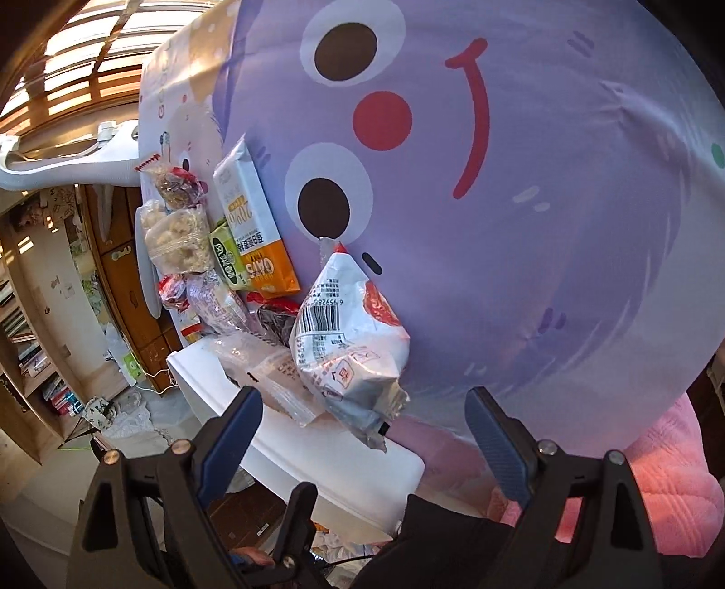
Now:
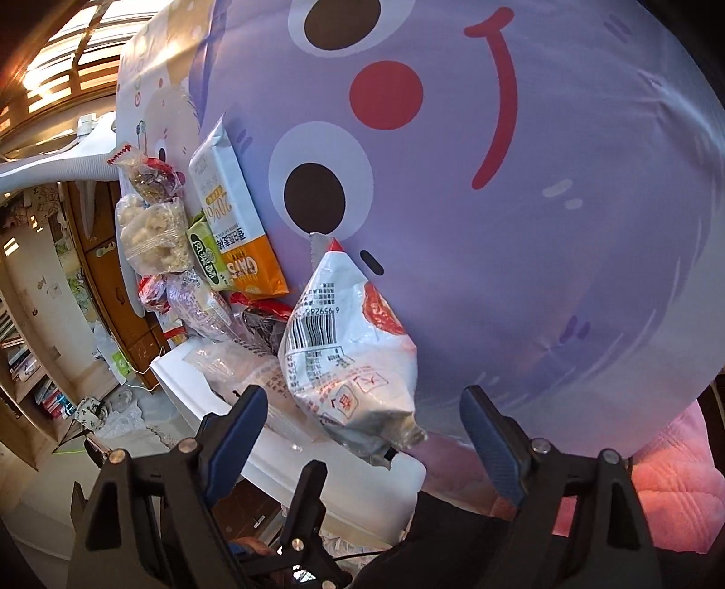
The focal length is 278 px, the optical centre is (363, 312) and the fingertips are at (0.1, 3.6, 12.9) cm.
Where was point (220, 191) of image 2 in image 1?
[241, 199]
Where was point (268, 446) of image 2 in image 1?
[272, 431]
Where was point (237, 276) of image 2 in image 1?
[255, 275]
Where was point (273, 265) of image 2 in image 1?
[287, 266]
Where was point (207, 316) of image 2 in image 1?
[225, 312]
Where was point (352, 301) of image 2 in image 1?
[354, 296]
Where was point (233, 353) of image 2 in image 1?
[248, 344]
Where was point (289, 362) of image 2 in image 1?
[298, 343]
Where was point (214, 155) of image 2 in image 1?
[237, 168]
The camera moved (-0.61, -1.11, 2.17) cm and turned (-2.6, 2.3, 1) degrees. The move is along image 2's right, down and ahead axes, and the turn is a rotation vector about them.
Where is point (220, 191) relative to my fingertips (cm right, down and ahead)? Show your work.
Same point in image 1: (241, 199)
Lens distortion: too large to triangulate
Depth by eye ≈ 13.6 cm
Right of the camera ≈ -8.4 cm
Down from the camera ≈ -7.1 cm
Offset = (right, down, depth) − fingertips = (-8.4, -7.1, 13.6) − (0.1, 3.6, 12.9) = (-8.5, -10.7, 0.7) cm
If I closed now, would that point be between the fingertips? no
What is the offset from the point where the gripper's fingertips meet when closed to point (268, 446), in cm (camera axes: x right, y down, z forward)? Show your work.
Same point in image 1: (272, 431)
Lens distortion: too large to triangulate
Depth by eye ≈ 20.6 cm
Right of the camera ≈ -8.1 cm
Down from the camera ≈ 11.3 cm
Offset = (right, down, depth) − fingertips = (-8.1, 11.3, 20.6) − (0.1, 3.6, 12.9) = (-8.2, 7.7, 7.7) cm
If I closed now, would that point be between the fingertips? no
